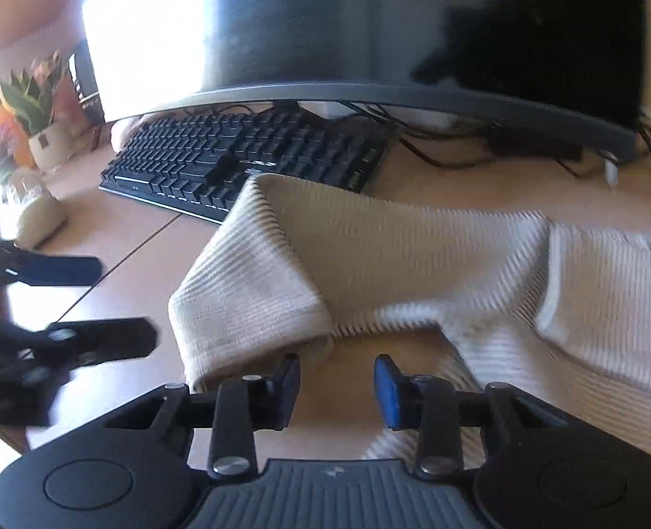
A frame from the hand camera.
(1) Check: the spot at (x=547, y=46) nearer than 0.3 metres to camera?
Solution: yes
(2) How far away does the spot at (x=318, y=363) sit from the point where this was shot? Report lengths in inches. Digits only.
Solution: 7.4
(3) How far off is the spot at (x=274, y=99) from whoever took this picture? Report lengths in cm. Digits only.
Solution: 30.5
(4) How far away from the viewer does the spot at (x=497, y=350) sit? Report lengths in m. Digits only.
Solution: 0.160
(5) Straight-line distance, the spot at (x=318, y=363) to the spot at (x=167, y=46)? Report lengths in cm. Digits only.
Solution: 41.9
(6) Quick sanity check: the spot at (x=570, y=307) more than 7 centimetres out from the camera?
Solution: yes
